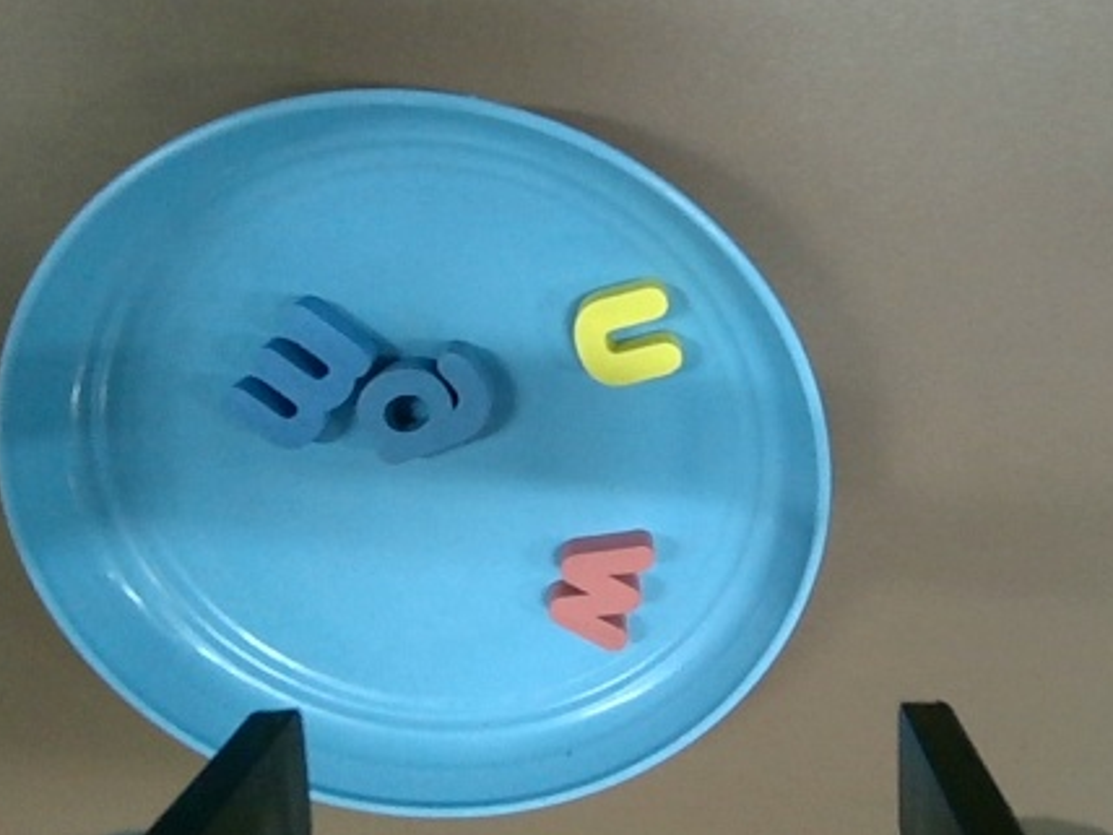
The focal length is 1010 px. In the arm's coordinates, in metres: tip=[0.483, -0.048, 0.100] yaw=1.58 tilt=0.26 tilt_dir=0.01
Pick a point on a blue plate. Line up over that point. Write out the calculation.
Blue plate: pixel (230, 570)
Where the gripper would land: (624, 435)
Error right in the picture ≈ -0.107 m
Error up in the picture ≈ -0.037 m
Picture right, in the arm's axes = (cos(yaw), sin(yaw)) = (cos(1.58), sin(1.58)) = (-0.009, 1.000)
Picture up, in the arm's axes = (-sin(yaw), cos(yaw)) = (-1.000, -0.009)
Move = error right × picture right + error up × picture up = -0.107 × (-0.009, 1.000) + (-0.037) × (-1.000, -0.009) = (0.038, -0.107) m
Goal = tip + move = (0.483, -0.048) + (0.038, -0.107) = (0.521, -0.155) m
Distance to move = √(0.038² + (-0.107)²) = 0.114 m
Lined up to begin with (within 0.02 m)? 0.114 ≥ 0.02, so no
